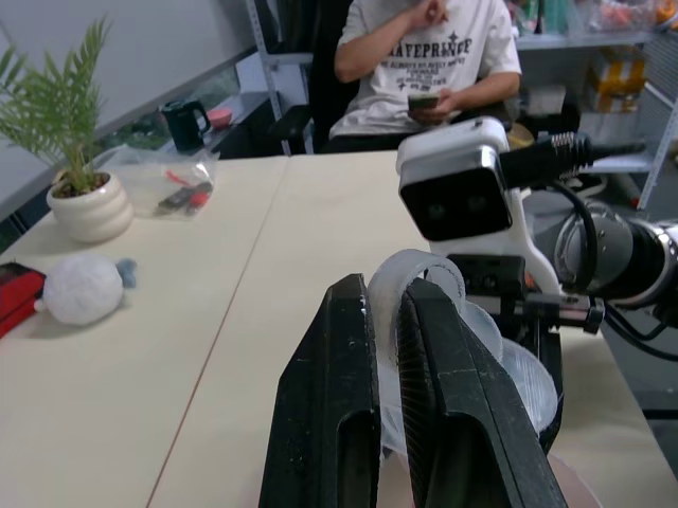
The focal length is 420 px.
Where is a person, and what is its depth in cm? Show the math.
Position in the image: (425, 58)
Edge pixels: (335, 69), (520, 69)
Size in pixels = 520 - 335 = 185 px
Physical size ≈ 52.4 cm
Depth = focal length × physical size / size in pixels = 420 × 52.4 / 185 = 119.0 cm
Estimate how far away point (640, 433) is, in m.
0.319
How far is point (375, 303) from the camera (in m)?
0.094
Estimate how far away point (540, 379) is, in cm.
15.9
